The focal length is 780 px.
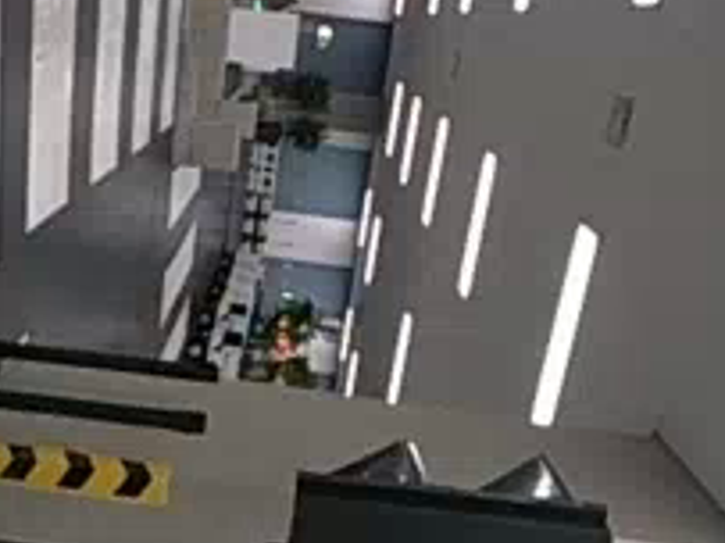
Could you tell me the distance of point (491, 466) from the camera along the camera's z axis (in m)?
2.92

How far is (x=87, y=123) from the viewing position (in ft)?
12.22

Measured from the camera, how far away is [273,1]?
361.92 inches

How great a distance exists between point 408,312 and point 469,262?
245.0 cm

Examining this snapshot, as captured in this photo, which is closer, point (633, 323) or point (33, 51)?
point (33, 51)

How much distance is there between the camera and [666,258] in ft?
11.52

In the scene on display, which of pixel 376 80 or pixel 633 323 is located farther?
pixel 376 80

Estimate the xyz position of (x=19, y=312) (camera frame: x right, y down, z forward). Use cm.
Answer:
(-143.8, 17.4, 310.5)

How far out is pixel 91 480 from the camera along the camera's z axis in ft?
7.88

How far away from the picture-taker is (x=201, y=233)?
31.010 feet

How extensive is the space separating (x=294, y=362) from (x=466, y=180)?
525.2 centimetres

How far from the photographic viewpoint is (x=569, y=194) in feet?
15.46

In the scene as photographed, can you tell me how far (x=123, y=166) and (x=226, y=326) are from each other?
223.87 inches

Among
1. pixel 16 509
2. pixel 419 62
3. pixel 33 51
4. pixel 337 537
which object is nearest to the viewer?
pixel 337 537

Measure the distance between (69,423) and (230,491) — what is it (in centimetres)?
62.7

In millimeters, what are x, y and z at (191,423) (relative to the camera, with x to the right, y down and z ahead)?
(-541, 477, 2397)

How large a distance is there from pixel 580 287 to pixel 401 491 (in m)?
2.84

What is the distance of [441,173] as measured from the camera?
8570 millimetres

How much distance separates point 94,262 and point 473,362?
3.21 metres

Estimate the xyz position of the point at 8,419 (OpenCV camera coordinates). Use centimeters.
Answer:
(-122.4, 51.6, 256.3)

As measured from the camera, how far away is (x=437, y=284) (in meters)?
7.94

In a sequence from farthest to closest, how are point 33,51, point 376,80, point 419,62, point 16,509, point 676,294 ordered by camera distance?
1. point 376,80
2. point 419,62
3. point 676,294
4. point 33,51
5. point 16,509

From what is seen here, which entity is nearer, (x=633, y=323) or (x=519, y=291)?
(x=633, y=323)
